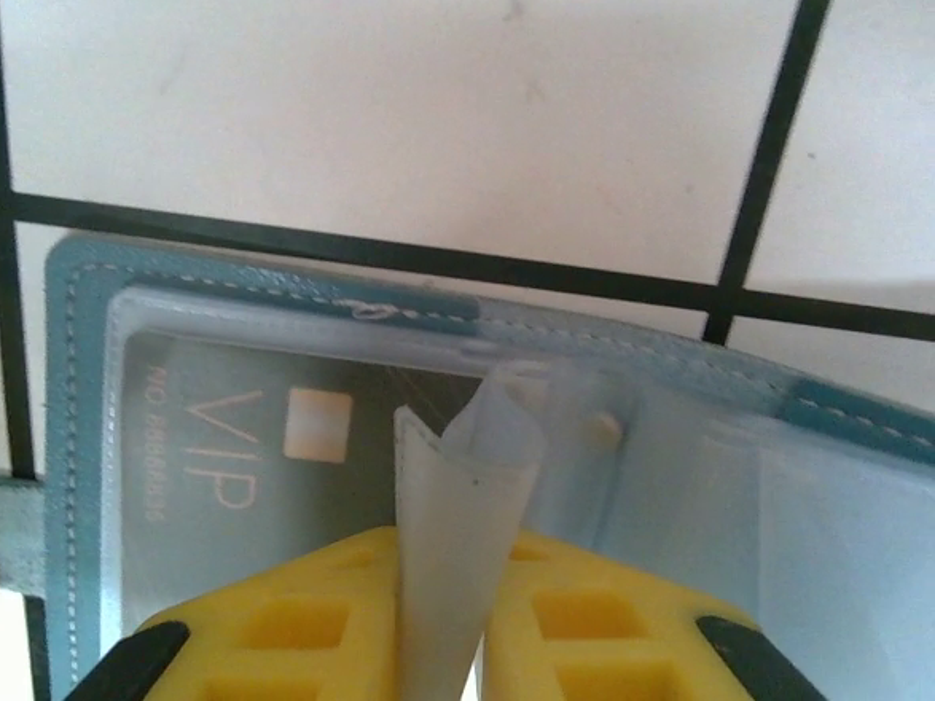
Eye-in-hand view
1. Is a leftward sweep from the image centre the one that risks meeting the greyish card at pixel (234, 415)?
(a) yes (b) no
(a) yes
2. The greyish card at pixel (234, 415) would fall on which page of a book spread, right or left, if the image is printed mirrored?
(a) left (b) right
(b) right
